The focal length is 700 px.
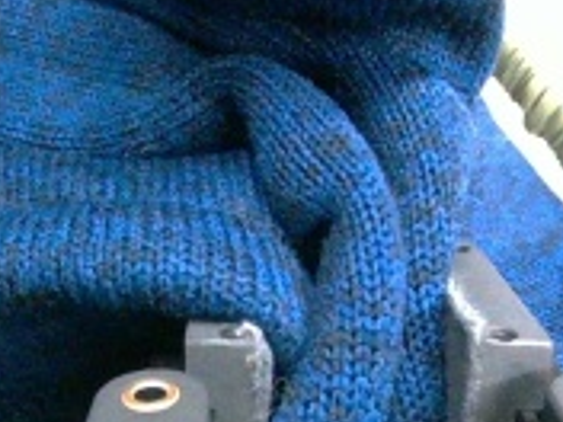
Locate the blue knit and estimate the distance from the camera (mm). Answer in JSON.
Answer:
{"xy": [350, 340], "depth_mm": 80}

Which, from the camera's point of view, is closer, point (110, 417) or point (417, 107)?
point (110, 417)

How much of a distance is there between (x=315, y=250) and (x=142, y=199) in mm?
23

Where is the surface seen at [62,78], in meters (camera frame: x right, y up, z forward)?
(-0.030, 0.018, 0.097)

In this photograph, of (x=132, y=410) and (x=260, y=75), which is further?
(x=260, y=75)

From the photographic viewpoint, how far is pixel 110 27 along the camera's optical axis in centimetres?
9.7

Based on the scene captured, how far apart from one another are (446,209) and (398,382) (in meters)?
0.024

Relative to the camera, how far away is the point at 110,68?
9.7 cm

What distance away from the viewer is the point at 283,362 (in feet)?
0.271

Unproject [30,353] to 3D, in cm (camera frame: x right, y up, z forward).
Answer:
(-3.3, -1.9, 9.0)

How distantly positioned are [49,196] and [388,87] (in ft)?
0.157

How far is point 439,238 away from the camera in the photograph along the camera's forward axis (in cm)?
9.1

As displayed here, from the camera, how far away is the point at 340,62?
9.8 centimetres

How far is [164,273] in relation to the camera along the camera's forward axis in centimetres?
8.1

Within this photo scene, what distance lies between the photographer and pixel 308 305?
0.085 meters

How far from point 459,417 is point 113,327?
0.147ft

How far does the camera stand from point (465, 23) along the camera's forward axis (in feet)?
0.323
